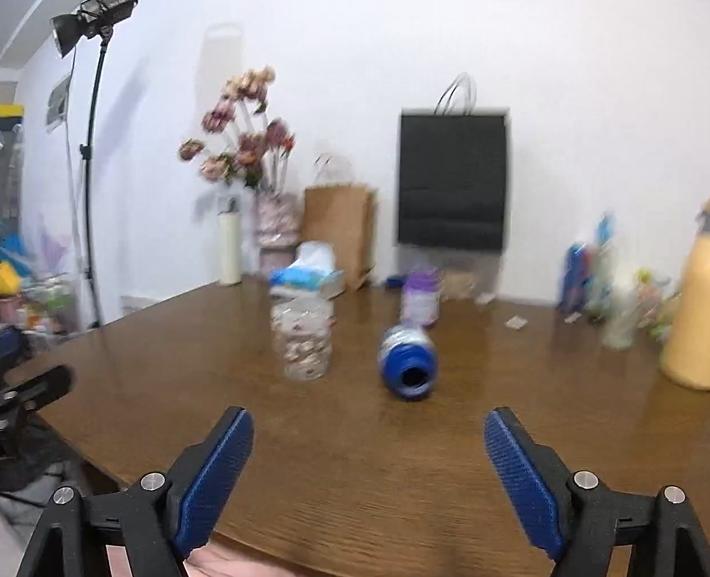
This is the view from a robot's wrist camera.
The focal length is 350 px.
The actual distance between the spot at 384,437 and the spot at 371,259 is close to 62.9 centimetres.
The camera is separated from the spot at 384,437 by 31.0 centimetres.
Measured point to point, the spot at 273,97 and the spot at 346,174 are 35.2 centimetres apart.
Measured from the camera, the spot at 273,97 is 92.0 centimetres away.
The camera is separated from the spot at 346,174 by 90.8 centimetres.
